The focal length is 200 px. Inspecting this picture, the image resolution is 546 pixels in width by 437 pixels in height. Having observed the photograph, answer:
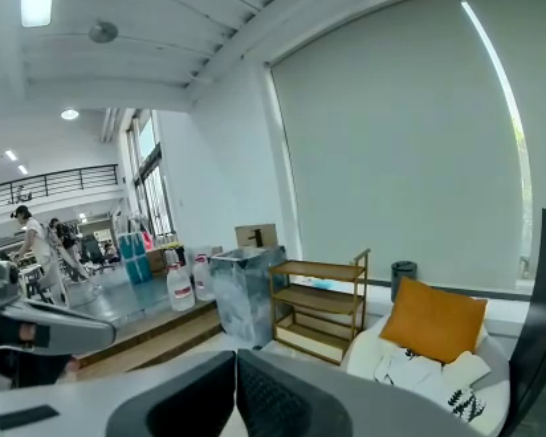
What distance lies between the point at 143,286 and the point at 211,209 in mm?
1659

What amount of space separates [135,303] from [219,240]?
133.4 centimetres

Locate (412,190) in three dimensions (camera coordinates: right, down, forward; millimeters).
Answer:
(944, -216, 1265)

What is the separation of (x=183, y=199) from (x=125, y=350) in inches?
87.29

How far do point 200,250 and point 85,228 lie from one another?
18.528ft

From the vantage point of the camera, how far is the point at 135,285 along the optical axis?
2.637 m

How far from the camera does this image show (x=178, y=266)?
76.05 inches

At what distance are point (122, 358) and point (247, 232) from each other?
165.4 cm

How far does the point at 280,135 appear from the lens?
1834 mm

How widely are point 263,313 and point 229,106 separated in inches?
79.08

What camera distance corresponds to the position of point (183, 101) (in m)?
2.231

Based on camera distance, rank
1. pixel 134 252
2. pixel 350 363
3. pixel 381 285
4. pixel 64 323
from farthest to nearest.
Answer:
pixel 134 252 > pixel 381 285 > pixel 350 363 > pixel 64 323

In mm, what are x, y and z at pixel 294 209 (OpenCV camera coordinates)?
(203, -82, 1887)

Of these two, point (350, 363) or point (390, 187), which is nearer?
point (350, 363)

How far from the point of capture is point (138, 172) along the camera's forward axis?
4.863 meters

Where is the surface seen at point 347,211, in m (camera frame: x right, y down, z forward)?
(0.592, -0.066, 1.587)

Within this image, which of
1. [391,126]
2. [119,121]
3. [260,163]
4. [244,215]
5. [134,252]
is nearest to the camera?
[391,126]

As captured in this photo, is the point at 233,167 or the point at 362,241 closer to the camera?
the point at 362,241

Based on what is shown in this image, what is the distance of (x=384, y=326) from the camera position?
3.358ft

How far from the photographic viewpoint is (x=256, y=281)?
57.18 inches

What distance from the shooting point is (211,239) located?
254.8 centimetres

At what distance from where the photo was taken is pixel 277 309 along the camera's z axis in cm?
157.7
